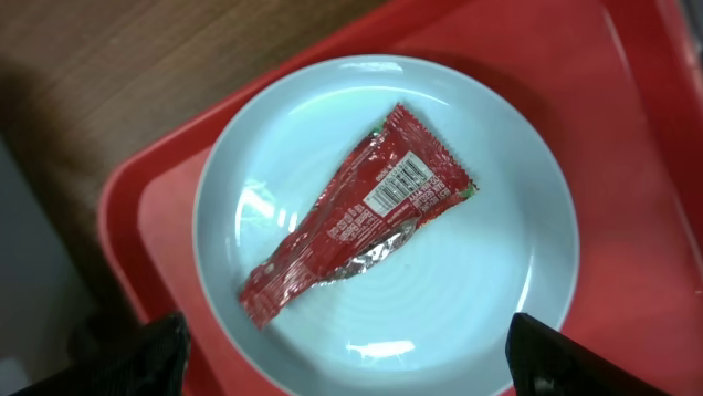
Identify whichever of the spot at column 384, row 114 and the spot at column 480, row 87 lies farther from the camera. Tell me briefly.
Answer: Probably the spot at column 384, row 114.
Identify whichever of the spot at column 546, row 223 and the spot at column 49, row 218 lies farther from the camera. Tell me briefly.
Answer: Probably the spot at column 49, row 218.
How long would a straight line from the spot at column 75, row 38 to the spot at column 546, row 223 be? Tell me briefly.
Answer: 27.9 cm or so.
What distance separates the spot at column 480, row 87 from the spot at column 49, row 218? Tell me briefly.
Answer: Looks like 27.8 cm.
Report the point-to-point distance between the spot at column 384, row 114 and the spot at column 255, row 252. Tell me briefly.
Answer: Roughly 10.3 cm.
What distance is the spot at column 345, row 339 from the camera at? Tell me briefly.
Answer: Maybe 20.4 cm.
